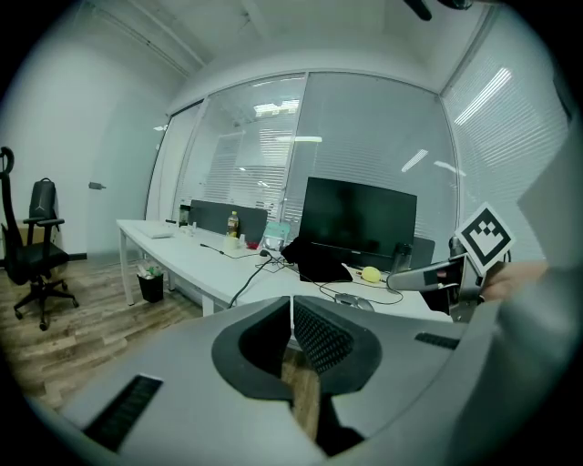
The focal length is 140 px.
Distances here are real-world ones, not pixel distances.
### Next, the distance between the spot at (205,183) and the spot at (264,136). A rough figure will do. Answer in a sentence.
The distance from the spot at (205,183) to the spot at (264,136) is 0.70 metres.

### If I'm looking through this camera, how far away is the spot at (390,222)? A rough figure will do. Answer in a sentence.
From where the picture was taken, the spot at (390,222) is about 0.61 metres away.

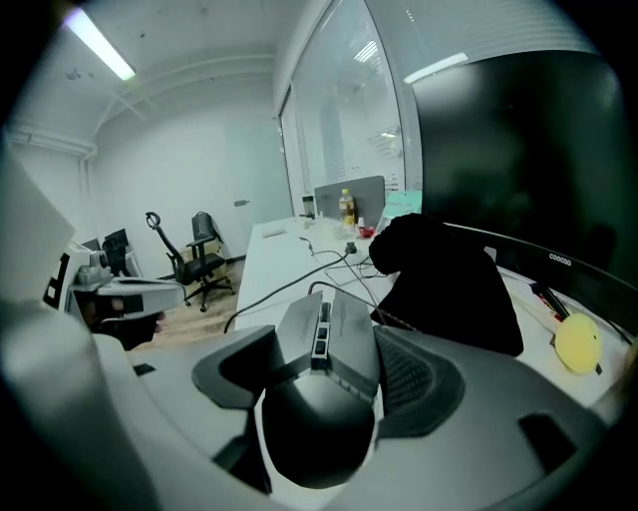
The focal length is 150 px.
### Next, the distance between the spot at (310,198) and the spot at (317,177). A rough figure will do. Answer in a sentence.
The distance from the spot at (310,198) to the spot at (317,177) is 0.29 metres.

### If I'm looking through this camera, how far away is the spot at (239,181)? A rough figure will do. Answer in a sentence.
From where the picture was taken, the spot at (239,181) is about 2.05 metres away.

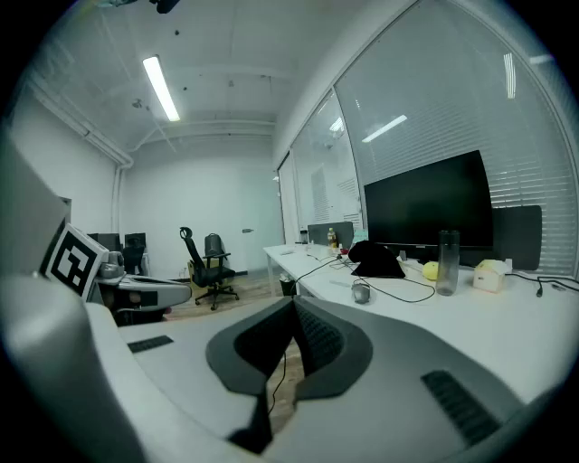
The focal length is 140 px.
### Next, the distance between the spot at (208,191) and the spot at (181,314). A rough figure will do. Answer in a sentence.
The distance from the spot at (208,191) to the spot at (181,314) is 2.43 metres.

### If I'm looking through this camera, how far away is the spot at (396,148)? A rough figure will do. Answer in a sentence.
From where the picture was taken, the spot at (396,148) is about 0.64 metres away.

